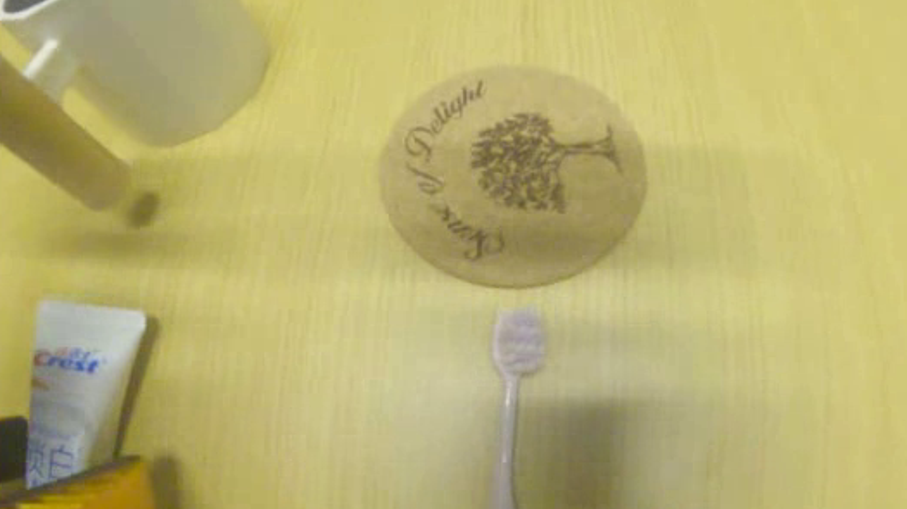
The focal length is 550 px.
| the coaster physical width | 3.4 inches |
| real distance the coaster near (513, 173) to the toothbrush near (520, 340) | 2.4 inches |
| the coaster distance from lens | 6.9 inches |
